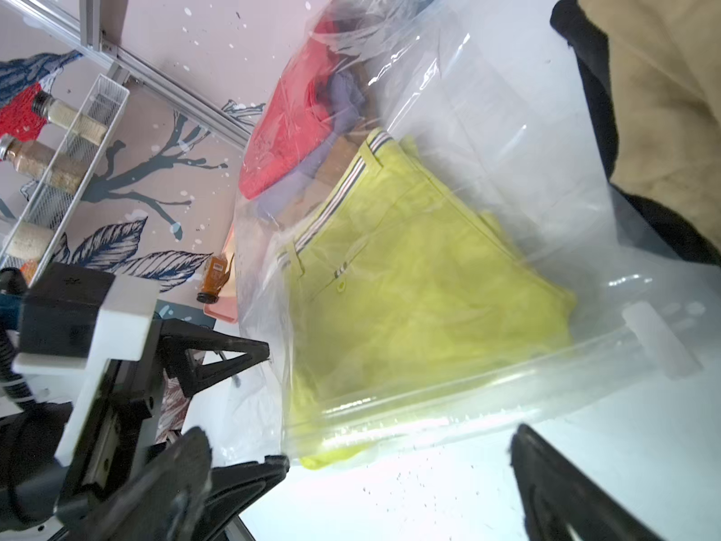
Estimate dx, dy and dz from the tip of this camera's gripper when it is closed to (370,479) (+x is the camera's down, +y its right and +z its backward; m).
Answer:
(0.126, 0.009, -0.181)

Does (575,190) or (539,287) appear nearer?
(539,287)

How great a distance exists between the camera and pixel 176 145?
2.520ft

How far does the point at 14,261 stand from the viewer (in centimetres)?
51.3

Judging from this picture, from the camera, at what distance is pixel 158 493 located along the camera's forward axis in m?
0.072

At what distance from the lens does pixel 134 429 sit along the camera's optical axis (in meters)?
0.186

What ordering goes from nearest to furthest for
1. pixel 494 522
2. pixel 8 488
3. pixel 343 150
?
pixel 8 488 → pixel 494 522 → pixel 343 150

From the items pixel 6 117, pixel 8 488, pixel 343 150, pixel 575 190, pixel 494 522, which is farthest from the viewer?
pixel 6 117

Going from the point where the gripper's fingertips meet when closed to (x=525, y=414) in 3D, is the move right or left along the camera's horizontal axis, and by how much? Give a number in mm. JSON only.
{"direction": "right", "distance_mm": 110}

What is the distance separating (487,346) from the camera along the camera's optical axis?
19.2 centimetres

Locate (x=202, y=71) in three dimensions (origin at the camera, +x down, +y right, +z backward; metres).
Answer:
(-0.439, -0.373, -0.704)

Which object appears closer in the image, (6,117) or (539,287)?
(539,287)

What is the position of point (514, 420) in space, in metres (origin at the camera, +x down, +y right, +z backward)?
(0.094, 0.103, -0.206)

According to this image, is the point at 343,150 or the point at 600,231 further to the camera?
the point at 343,150

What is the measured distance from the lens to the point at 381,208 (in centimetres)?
31.2

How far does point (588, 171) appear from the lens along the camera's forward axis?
223 millimetres

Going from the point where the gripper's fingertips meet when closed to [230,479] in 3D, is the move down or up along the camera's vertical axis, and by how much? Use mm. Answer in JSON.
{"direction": "down", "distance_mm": 58}

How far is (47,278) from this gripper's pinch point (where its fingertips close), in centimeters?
15.6

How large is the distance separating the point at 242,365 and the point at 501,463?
0.209 m

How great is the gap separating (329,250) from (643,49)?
29.1 centimetres

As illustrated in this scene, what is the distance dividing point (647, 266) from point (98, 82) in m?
0.879

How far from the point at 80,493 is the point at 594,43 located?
0.391 metres

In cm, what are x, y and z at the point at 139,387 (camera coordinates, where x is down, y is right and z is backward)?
(6.8, -13.8, -18.9)

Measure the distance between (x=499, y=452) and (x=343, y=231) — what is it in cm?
24.4

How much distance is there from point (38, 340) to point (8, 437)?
0.086 metres

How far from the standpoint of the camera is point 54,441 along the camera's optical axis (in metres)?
0.170

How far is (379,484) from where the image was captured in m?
0.268
